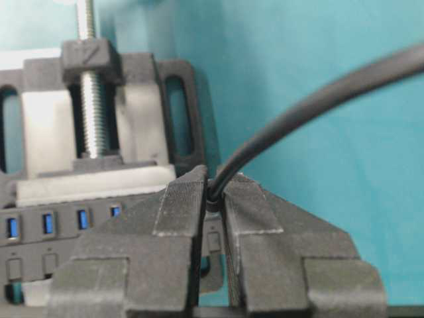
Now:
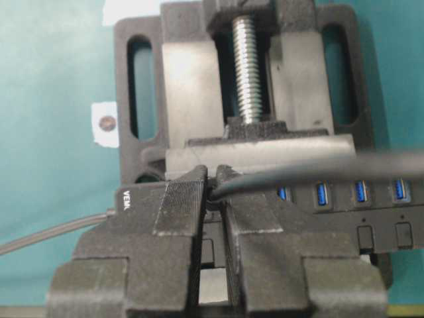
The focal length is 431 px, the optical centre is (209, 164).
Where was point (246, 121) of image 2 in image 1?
[92, 156]
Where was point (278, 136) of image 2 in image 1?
[115, 168]
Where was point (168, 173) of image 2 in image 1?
[20, 201]
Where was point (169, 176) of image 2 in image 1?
[21, 203]
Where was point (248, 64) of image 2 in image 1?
[93, 110]
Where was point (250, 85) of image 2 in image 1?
[95, 127]
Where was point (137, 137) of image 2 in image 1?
[5, 172]
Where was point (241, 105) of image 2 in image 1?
[87, 143]
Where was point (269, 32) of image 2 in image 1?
[116, 82]
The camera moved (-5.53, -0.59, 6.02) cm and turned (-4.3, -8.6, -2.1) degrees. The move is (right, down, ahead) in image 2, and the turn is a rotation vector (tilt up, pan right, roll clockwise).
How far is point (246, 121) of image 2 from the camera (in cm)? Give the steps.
In image 1: (92, 156)
Lens distortion: small
Corrected for the turn = (92, 156) rotated by (4.3, 8.6, 2.1) degrees = (160, 121)
Parallax in x = 160 - 246 = -86 px
Pixels from centre = 160 - 209 = -49 px
Depth = (focal length × move right - pixels from centre × move ahead) / parallax = (431 × (-5.53) - (-49) × 6.02) / (-86) = (-2383.43 - (-294.98)) / (-86) = -2088.45 / (-86) = 24.3 cm
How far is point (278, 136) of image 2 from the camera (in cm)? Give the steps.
In image 1: (115, 168)
Lens distortion: small
Corrected for the turn = (115, 168) rotated by (4.3, 8.6, 2.1) degrees = (181, 134)
Parallax in x = 181 - 278 = -97 px
Pixels from centre = 181 - 209 = -28 px
Depth = (focal length × move right - pixels from centre × move ahead) / parallax = (431 × (-5.53) - (-28) × 6.02) / (-97) = (-2383.43 - (-168.56)) / (-97) = -2214.87 / (-97) = 22.8 cm
